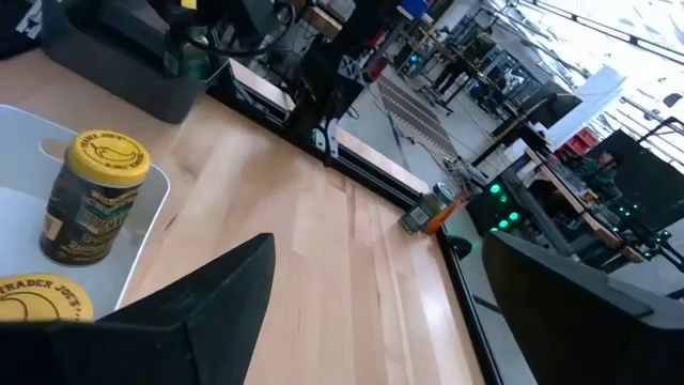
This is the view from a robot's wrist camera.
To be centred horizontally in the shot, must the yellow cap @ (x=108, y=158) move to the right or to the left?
right
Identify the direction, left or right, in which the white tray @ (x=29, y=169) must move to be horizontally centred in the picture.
right
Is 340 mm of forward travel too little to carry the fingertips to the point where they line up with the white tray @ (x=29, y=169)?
no
